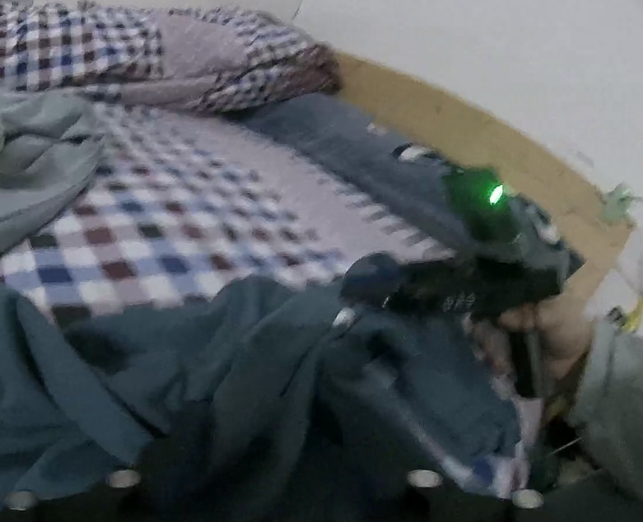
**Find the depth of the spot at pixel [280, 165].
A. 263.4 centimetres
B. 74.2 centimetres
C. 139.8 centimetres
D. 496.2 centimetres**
B.

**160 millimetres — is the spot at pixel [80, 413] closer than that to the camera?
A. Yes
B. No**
A.

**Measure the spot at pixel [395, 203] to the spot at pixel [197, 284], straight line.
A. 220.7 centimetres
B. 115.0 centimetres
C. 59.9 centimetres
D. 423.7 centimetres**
C.

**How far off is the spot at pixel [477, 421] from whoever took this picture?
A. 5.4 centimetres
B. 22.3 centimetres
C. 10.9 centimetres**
B.

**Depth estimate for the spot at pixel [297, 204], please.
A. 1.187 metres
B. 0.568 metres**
B.

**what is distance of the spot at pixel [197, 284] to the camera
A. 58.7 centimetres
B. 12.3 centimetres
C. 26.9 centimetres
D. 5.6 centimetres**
C.

